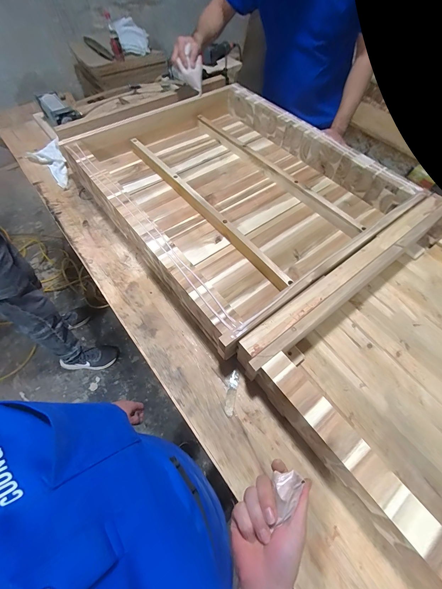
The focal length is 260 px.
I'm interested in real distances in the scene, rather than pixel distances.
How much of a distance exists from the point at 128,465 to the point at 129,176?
2.777ft

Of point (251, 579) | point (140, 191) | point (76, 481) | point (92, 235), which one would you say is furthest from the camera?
point (140, 191)

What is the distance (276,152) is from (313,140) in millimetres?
148

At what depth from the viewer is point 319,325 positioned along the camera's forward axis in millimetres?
609

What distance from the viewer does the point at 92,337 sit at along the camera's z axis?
1448 mm

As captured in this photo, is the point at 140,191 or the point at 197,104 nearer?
the point at 140,191

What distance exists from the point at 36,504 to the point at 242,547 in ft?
0.789

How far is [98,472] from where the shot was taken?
8.01 inches

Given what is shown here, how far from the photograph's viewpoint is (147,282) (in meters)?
0.668

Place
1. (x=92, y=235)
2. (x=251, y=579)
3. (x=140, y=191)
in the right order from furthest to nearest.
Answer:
(x=140, y=191), (x=92, y=235), (x=251, y=579)

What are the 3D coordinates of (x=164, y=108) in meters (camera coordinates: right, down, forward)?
(-0.199, -0.657, 0.907)

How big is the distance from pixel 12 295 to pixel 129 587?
3.060 feet

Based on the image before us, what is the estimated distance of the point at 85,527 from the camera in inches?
6.81

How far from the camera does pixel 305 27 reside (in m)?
0.889

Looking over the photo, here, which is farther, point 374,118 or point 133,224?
point 374,118

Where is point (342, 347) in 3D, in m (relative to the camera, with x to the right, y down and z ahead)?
(0.278, 0.120, 0.587)

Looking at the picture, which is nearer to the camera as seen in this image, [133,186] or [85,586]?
[85,586]

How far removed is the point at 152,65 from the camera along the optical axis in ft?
5.910

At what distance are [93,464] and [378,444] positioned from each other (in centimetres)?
51.6

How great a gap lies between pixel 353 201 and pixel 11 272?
1.119m

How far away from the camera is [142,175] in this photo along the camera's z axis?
84.7 cm

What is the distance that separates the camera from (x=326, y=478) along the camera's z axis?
46.3 centimetres

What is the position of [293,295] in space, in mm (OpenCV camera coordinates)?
(152, 3, 535)
